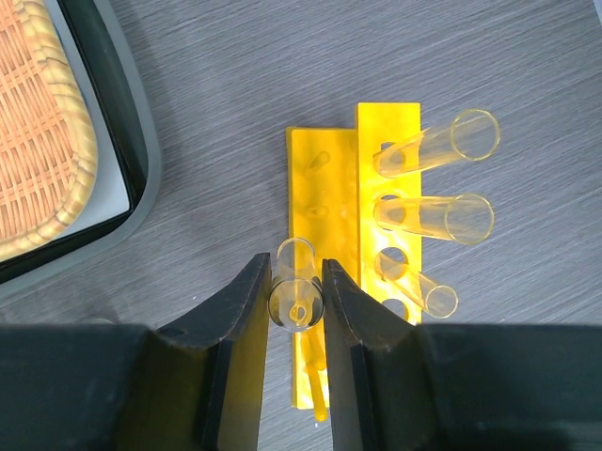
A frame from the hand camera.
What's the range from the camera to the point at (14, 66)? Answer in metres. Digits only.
0.219

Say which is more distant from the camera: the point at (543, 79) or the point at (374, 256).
point at (543, 79)

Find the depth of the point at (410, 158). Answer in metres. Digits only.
0.192

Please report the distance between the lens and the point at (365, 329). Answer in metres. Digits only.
0.078

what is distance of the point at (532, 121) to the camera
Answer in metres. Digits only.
0.326

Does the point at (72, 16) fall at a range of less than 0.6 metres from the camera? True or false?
true

